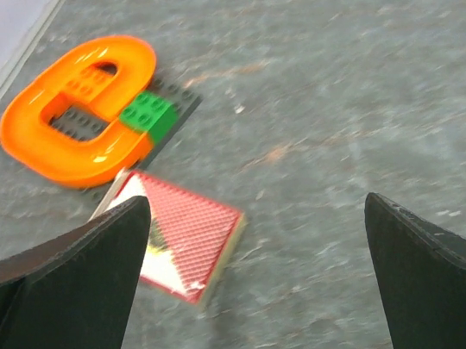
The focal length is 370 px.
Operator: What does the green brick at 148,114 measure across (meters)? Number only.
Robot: 0.036
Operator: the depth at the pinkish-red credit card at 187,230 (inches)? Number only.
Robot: 9.6
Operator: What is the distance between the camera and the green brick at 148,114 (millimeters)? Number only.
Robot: 288
